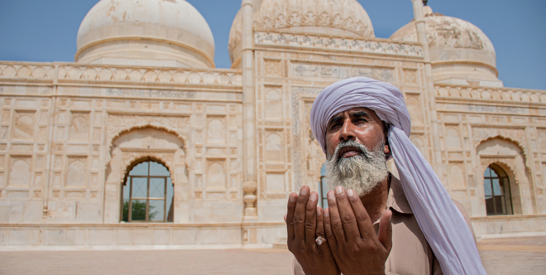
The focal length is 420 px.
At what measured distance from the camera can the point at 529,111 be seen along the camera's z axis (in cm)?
1388

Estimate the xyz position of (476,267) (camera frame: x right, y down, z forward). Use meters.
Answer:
(0.56, 0.36, 1.15)

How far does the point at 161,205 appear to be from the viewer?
11422 millimetres

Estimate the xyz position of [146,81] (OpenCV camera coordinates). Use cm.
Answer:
(-340, -151, 1125)

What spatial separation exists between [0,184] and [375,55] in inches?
419

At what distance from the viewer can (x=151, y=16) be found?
1407 centimetres

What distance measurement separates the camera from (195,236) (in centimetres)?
1018

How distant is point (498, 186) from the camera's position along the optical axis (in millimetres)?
13891

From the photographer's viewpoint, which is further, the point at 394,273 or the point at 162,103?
the point at 162,103

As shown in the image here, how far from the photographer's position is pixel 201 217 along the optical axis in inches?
423

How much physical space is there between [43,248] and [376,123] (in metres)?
10.2

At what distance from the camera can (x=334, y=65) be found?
12.1m

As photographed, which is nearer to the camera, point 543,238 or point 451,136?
point 543,238

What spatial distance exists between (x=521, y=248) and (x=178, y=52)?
11.3m

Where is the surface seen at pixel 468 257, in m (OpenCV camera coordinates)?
(0.54, 0.33, 1.15)

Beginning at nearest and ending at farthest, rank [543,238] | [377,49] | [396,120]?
1. [396,120]
2. [543,238]
3. [377,49]

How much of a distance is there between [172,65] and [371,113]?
1271 cm

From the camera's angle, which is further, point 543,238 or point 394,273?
point 543,238

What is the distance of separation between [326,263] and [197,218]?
1004 cm

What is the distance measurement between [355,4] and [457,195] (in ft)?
25.3

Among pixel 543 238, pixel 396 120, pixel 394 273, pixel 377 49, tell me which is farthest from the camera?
pixel 377 49

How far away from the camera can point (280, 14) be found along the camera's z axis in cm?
1456

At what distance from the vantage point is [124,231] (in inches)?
391
